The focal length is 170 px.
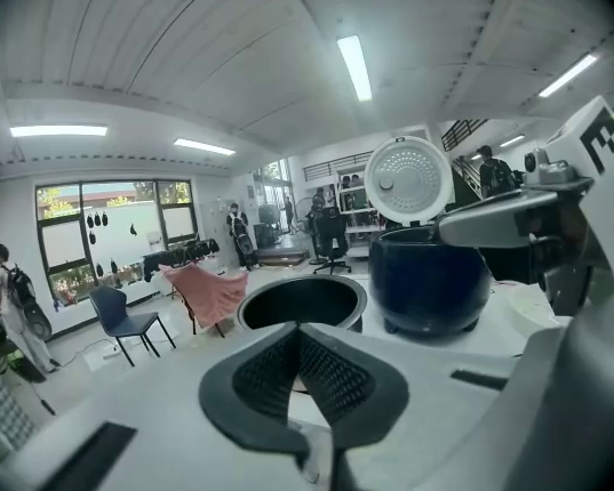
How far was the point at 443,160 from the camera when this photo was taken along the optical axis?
0.406 m

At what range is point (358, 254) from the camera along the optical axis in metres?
3.379

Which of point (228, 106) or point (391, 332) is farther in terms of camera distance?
point (228, 106)

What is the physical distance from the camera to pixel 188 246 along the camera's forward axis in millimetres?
2668

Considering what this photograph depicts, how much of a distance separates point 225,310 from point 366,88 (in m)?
2.928

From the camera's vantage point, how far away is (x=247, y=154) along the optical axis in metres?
3.804

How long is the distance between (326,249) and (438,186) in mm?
2347

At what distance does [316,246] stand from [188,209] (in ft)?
10.981

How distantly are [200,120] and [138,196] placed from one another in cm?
224.1

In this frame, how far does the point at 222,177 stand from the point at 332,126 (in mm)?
3284

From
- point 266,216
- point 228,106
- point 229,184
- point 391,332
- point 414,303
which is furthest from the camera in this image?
point 266,216

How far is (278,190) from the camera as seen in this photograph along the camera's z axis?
5.991 metres

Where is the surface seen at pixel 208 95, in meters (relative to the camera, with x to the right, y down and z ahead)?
(-1.249, -1.948, 1.578)

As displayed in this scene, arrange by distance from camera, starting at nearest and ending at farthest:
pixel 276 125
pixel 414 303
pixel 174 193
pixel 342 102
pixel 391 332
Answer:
1. pixel 414 303
2. pixel 391 332
3. pixel 342 102
4. pixel 276 125
5. pixel 174 193

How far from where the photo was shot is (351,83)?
6.155ft

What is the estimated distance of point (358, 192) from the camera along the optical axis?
366.3 centimetres

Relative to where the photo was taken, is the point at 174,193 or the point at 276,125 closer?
the point at 276,125

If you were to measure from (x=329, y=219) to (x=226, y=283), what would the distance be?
5.769 feet

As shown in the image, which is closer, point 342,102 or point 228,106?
point 228,106

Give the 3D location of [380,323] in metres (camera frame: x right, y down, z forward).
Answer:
(0.187, 0.200, 0.404)

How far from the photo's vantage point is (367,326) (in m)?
0.408

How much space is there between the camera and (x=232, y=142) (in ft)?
9.357

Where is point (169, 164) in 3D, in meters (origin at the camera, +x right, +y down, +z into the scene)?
(-3.090, -1.820, 3.011)
